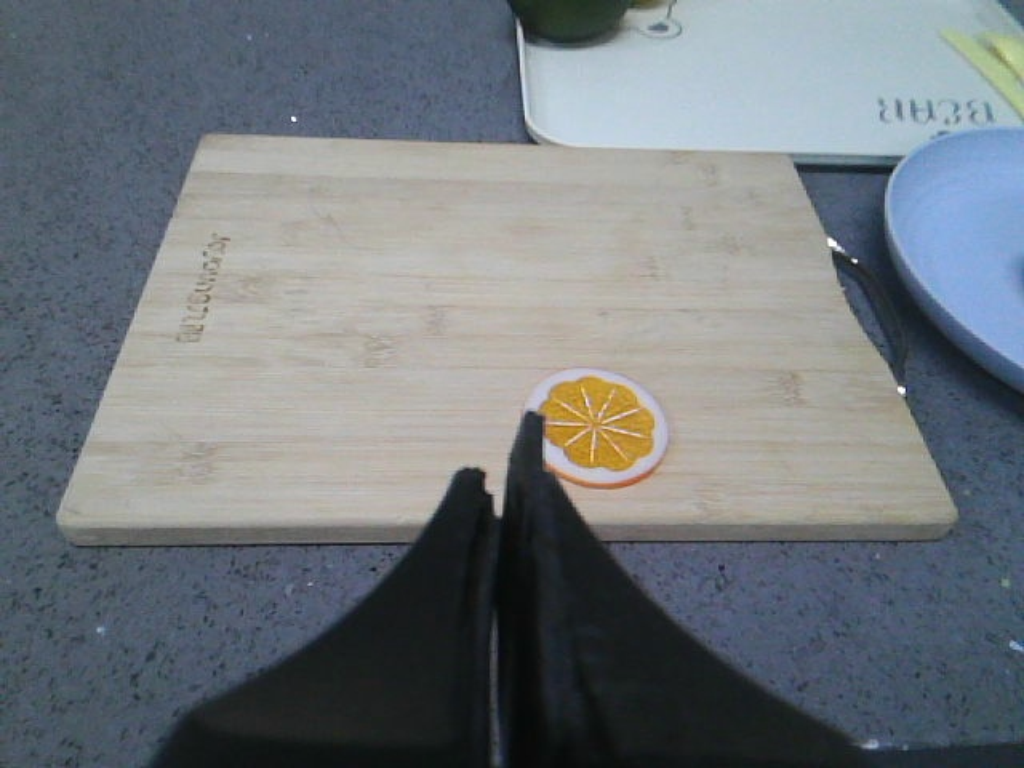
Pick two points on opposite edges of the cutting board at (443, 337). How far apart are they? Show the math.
Actual size ~ 32.3 cm
Edge pixels: (125, 340), (863, 335)
Size in the image = sqrt((863 - 125)**2 + (340 - 335)**2) = 738 px
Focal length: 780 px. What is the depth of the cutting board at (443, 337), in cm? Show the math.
Depth = focal length * actual size / size in the image = 780 * 32.3 / 738 = 34.1 cm
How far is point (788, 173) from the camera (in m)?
0.44
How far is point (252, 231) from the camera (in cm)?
38.2
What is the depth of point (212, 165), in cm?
41.5
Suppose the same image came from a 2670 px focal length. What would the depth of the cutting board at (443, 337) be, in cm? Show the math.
Depth = focal length * actual size / size in the image = 2670 * 32.3 / 738 = 116.9 cm
